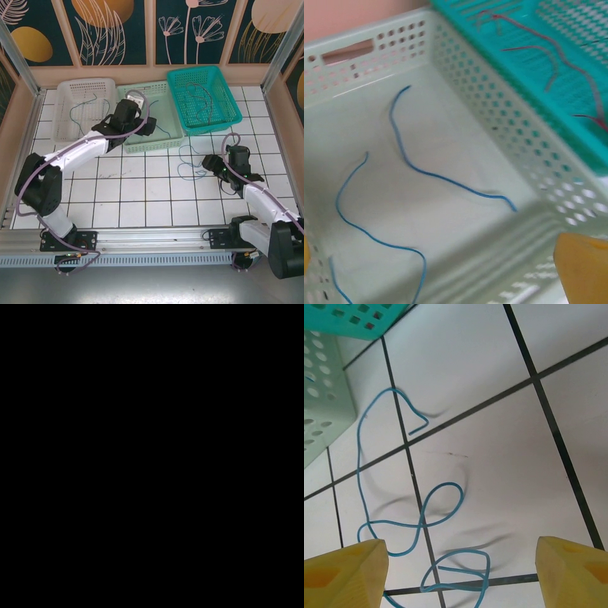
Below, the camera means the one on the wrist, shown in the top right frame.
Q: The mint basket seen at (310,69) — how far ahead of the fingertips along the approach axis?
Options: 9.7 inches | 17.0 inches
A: 9.7 inches
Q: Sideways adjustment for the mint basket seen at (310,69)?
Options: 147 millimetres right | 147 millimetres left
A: 147 millimetres left
